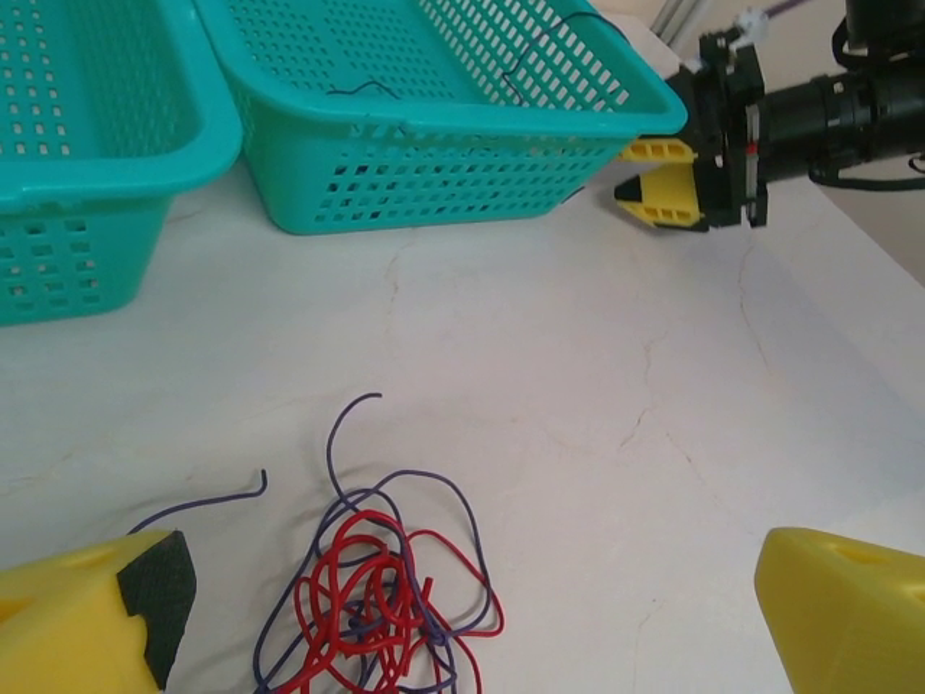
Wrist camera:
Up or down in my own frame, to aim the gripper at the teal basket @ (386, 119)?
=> up
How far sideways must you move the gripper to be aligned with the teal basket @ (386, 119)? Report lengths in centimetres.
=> 3.3 centimetres left
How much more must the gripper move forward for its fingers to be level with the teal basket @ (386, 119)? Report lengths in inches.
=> about 6.6 inches
